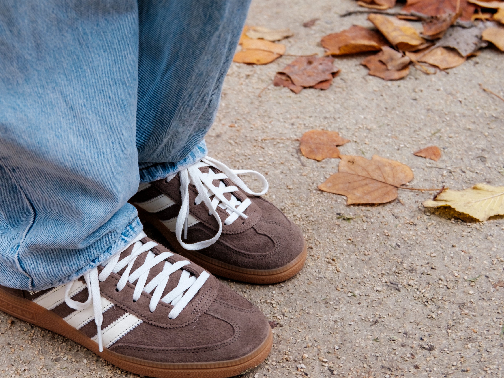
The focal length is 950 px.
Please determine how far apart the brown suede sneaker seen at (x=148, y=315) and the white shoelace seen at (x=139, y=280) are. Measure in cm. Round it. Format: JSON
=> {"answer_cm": 3}
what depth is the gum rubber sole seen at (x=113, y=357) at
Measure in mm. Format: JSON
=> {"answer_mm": 800}
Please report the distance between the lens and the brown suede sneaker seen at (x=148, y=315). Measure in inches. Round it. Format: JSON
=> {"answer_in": 31}
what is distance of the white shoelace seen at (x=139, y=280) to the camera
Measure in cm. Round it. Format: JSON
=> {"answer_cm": 81}
